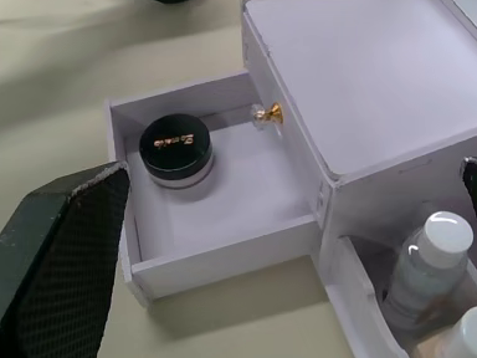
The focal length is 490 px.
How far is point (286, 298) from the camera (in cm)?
32.5
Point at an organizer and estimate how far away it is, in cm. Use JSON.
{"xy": [422, 55], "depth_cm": 29.8}
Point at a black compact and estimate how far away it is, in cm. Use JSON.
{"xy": [177, 157], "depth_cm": 34.5}
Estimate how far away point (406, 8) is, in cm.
32.7
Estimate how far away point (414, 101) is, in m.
0.27
